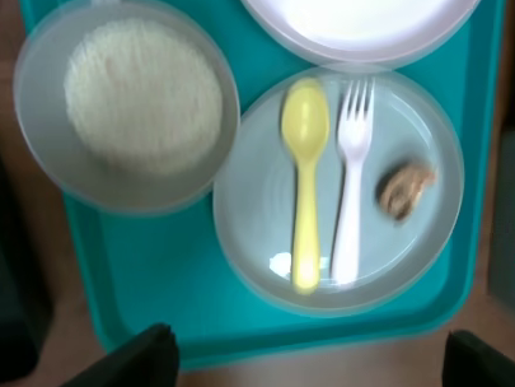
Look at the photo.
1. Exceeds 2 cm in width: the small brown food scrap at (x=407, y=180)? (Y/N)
Y
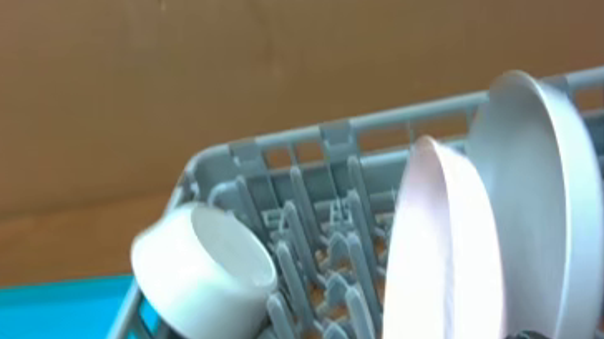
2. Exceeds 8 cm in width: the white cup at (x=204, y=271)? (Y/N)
Y
